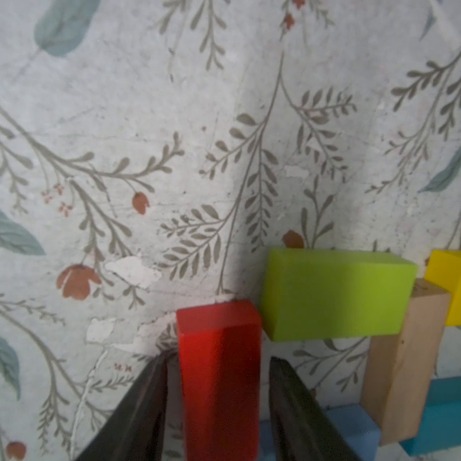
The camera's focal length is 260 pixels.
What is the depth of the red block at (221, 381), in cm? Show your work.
Actual size ≈ 2.8 cm
Edge pixels: (181, 384), (259, 380)
Size in pixels = √((259 - 181)² + (384 - 380)²) = 78 px
Depth = focal length × actual size / size in pixels = 260 × 2.8 / 78 = 9.3 cm
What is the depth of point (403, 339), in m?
0.113
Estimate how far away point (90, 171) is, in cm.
8.1
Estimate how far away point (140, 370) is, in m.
0.100
